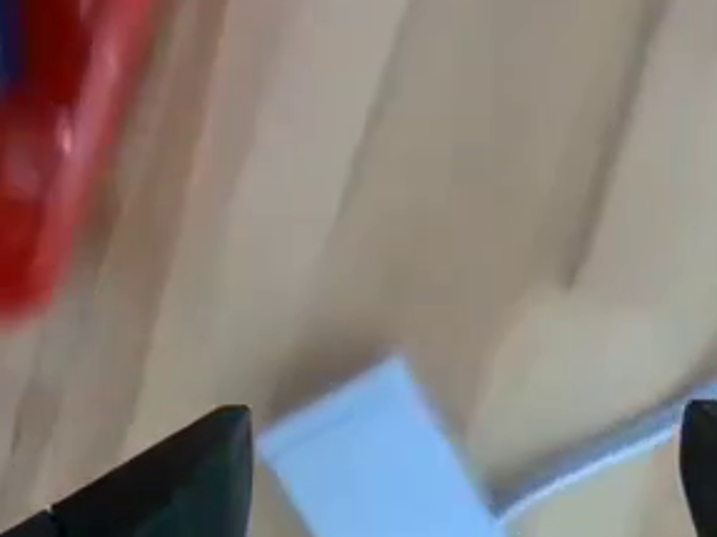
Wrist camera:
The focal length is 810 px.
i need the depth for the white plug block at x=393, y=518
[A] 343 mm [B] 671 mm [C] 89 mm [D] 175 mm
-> D
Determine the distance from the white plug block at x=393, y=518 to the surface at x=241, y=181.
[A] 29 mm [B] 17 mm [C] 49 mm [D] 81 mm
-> D
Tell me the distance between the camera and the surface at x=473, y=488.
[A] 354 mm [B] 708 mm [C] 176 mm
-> C
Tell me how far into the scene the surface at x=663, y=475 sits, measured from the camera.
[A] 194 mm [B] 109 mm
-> A
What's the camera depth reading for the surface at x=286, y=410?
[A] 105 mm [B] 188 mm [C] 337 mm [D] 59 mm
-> B
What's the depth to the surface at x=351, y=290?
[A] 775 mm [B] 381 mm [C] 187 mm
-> C
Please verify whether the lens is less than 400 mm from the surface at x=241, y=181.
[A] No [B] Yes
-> B
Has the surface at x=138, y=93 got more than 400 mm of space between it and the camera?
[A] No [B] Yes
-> A
